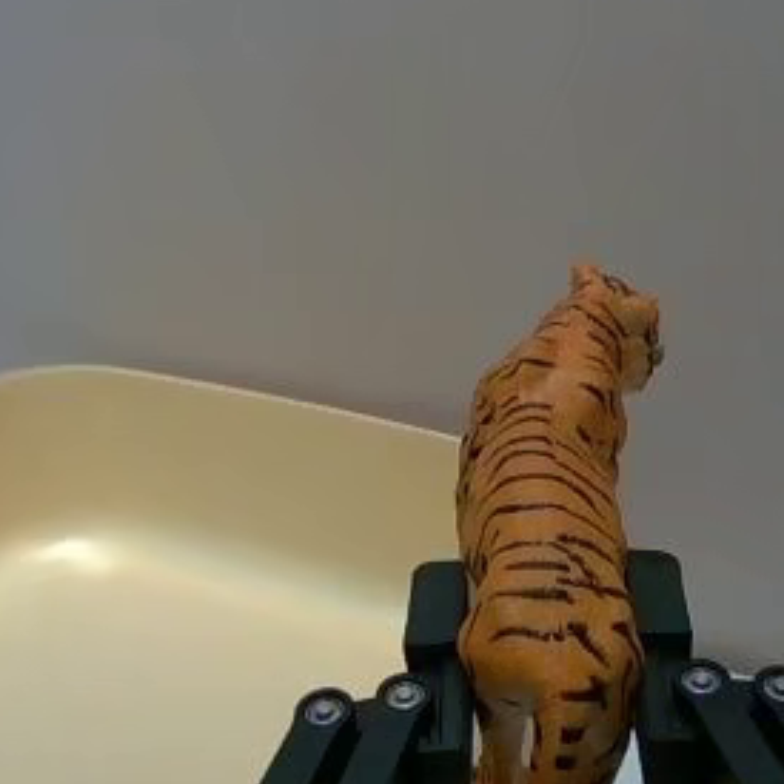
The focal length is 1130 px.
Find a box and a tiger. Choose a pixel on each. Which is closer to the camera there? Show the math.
Box: at (38, 497), depth ≈ 45.9 cm
Tiger: at (548, 497), depth ≈ 16.6 cm
Depths: 16.6 < 45.9
Closer: tiger
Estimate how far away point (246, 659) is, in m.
0.418
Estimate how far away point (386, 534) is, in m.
0.429
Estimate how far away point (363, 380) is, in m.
0.424
